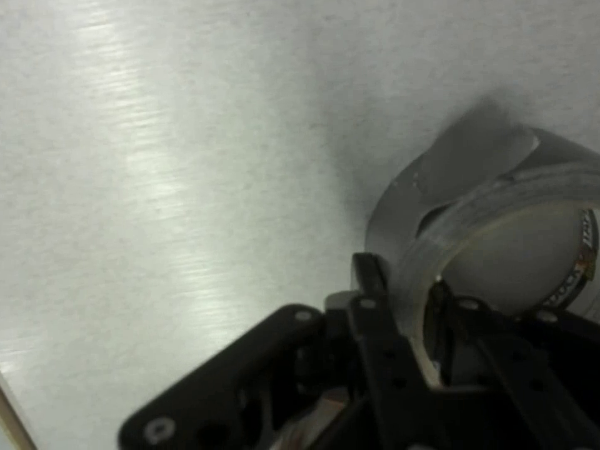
Give me the range from the camera to the tape at pixel (559, 185).
Approximately 118 mm.
how far away is the spot at (522, 189) from the camera in this shot
I'd estimate 120 mm.
Estimate the true distance between the tape at pixel (559, 185) and the spot at (145, 107).
Looks like 137 mm.
From the camera, how far is the spot at (73, 417)?
Estimated at 231 mm.
For the log: distance between the spot at (400, 20) and the spot at (192, 209)?
Looks like 104 mm.
So how far away from us is the spot at (95, 162) in this picture?
The camera is 177 mm from the spot at (95, 162).
